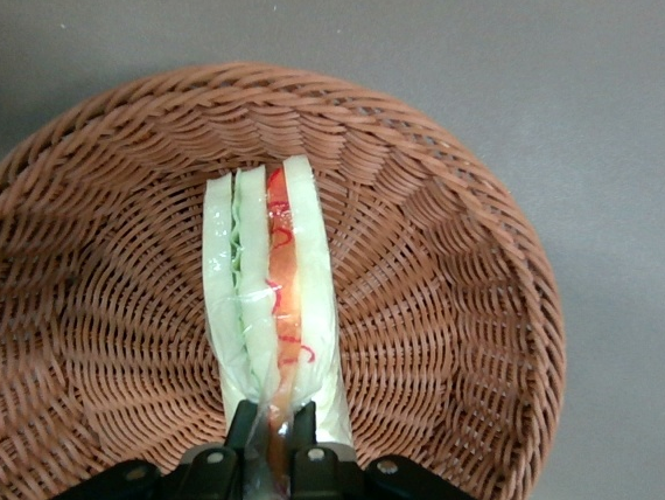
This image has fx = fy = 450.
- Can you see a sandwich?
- Yes.
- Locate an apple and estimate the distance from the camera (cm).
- The camera can't see the apple from here.
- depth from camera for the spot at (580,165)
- ~24.6 cm.
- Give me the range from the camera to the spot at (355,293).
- ~24.1 cm.
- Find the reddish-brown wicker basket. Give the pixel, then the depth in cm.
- (450,285), 24.9 cm
